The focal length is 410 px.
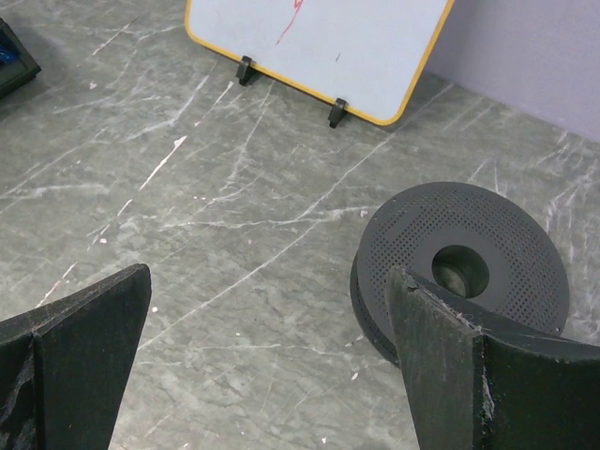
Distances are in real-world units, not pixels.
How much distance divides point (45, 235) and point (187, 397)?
0.267m

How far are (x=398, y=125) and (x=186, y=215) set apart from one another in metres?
0.308

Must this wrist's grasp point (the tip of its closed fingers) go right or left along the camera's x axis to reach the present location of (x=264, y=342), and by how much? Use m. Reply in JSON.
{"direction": "left", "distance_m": 0.026}

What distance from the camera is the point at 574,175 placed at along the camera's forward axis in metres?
0.526

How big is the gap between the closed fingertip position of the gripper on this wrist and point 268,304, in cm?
31.1

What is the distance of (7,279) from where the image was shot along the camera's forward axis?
45.9 cm

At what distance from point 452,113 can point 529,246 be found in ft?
0.768

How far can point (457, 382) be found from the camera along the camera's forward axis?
9.0cm

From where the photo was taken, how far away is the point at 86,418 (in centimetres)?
9.9

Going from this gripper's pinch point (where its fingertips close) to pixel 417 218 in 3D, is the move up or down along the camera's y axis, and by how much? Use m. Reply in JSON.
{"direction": "up", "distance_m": 0.024}

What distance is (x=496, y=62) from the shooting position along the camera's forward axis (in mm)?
542

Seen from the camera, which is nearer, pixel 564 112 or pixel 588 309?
pixel 588 309

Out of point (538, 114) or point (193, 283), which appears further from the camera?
point (538, 114)

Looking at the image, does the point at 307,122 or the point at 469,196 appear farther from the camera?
the point at 307,122

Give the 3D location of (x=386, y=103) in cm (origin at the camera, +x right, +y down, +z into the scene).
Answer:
(10.8, -15.2, 51.3)

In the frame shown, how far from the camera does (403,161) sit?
0.534 meters

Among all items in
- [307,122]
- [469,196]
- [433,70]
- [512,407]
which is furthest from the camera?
[433,70]

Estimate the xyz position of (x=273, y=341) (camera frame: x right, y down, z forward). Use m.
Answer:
(-0.029, 0.124, 0.434)

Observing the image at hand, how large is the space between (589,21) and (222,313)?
0.515m

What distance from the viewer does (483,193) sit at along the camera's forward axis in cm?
43.6

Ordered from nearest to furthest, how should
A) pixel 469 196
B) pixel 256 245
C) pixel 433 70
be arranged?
pixel 469 196 < pixel 256 245 < pixel 433 70

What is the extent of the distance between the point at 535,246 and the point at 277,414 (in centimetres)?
30.7

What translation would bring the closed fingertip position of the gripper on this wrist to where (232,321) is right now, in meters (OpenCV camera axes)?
(-0.062, 0.087, 0.294)

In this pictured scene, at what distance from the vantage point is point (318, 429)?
1.307ft

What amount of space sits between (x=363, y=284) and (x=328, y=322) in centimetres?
7.6

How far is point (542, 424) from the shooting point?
2.46 inches

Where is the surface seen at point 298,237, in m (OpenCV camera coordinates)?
(-0.002, 0.015, 0.486)
